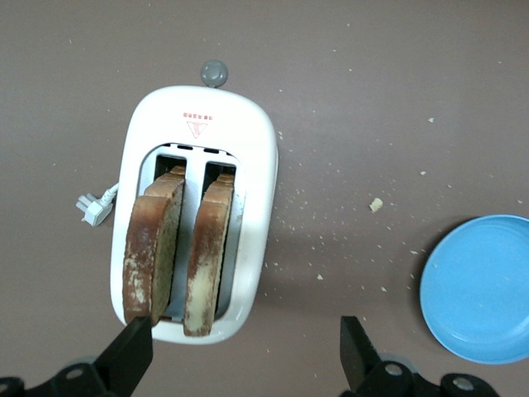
**Question:** To reach the slice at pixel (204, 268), what x, y, z offset in centimeters should be added to the fingertip position? Axes are the camera's: x forward, y left, z up.
**Answer:** (3.1, 2.8, 2.2)

